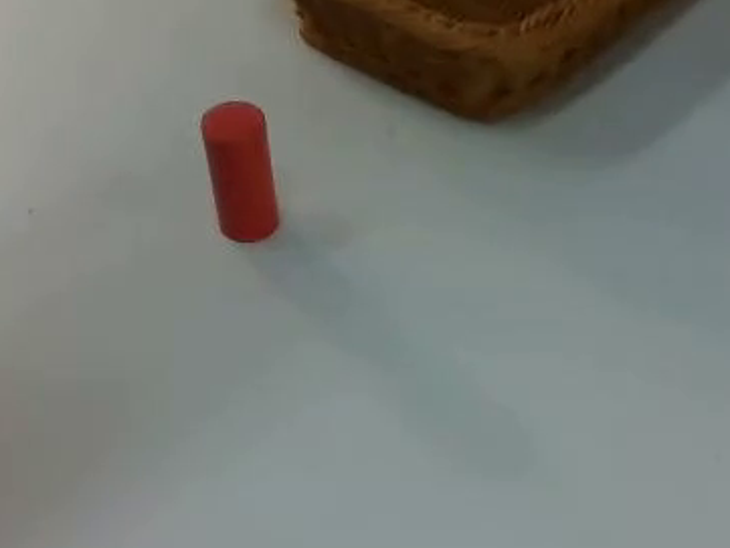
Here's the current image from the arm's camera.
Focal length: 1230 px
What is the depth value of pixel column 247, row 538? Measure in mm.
466 millimeters
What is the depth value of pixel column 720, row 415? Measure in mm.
500 millimeters
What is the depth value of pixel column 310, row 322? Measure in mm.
549 millimeters
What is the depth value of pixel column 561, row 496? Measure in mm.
474 millimeters
